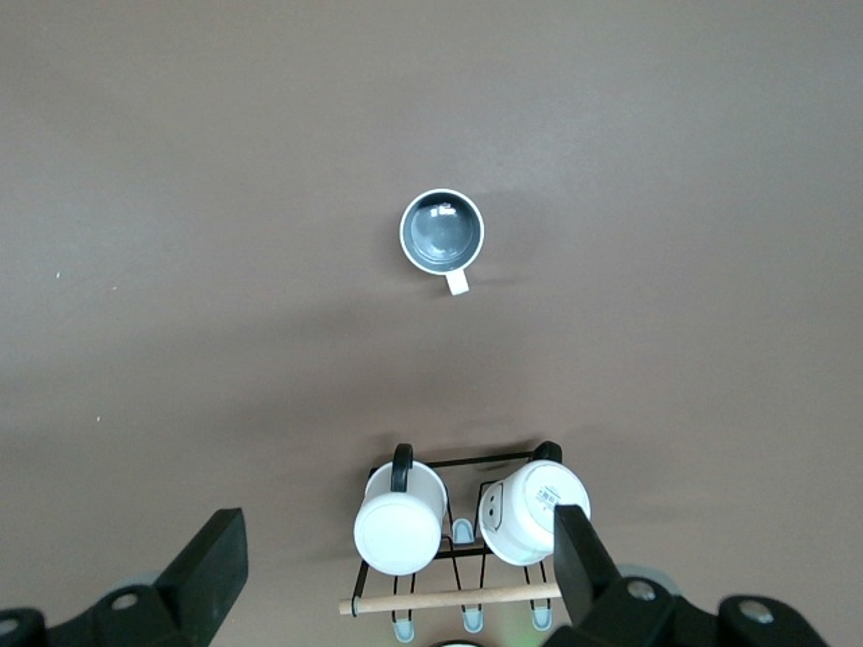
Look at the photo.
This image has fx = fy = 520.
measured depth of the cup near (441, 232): 59.3 cm
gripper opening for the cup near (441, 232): 8.8 cm
